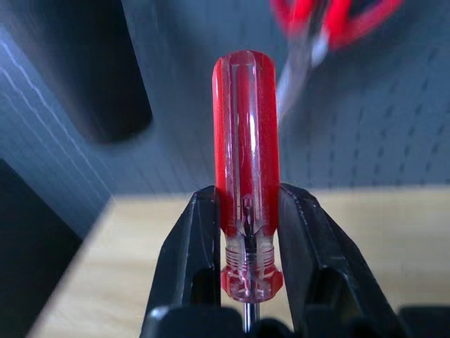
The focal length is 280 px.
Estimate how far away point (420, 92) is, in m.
0.236
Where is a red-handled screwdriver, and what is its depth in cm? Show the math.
Position in the image: (245, 175)
Edges: (243, 50), (251, 302)
Apparent size = √((251 − 243)² + (302 − 50)²) = 252 px
Actual size ≈ 9.2 cm
Depth = focal length × actual size / apparent size = 280 × 9.2 / 252 = 10.2 cm
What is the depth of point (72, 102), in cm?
20.0
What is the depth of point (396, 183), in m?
0.306
